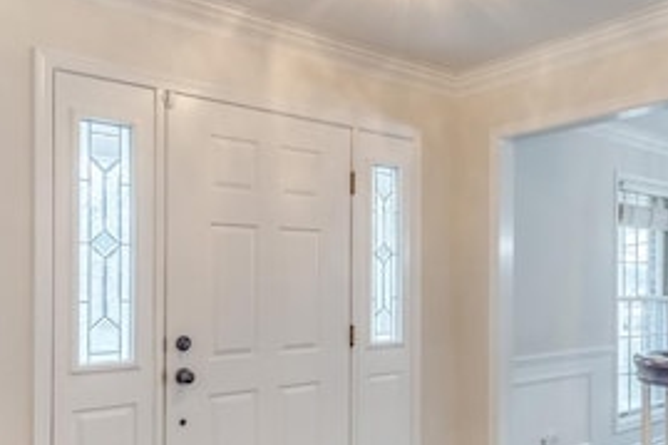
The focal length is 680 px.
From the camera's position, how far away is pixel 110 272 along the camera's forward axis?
265cm

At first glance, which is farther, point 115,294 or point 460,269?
point 460,269

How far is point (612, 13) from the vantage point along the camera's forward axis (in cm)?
288

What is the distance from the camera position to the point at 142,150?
2.73 m

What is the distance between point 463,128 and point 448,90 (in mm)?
217

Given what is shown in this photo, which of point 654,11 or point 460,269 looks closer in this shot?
point 654,11

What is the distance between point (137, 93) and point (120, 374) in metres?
1.07

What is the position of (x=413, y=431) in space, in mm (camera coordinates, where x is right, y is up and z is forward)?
(425, -1100, 3466)

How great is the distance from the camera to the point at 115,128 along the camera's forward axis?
271 cm

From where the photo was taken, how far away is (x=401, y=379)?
3438mm

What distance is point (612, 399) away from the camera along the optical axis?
15.5ft

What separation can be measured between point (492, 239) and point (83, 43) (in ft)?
6.88

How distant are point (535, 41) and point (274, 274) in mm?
1628

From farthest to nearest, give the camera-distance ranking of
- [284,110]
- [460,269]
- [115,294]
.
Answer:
[460,269], [284,110], [115,294]

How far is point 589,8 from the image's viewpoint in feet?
9.35

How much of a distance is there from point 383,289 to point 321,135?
83 centimetres

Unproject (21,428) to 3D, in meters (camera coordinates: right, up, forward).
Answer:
(-1.07, -0.72, 2.40)

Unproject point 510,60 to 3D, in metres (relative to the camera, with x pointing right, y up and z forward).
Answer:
(0.90, 0.80, 3.47)

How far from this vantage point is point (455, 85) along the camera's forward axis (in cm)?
378

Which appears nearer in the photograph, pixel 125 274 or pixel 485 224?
pixel 125 274

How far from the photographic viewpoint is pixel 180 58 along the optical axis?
2882 mm

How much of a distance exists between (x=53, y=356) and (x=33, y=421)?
230mm

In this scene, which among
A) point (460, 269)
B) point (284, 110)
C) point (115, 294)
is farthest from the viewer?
point (460, 269)
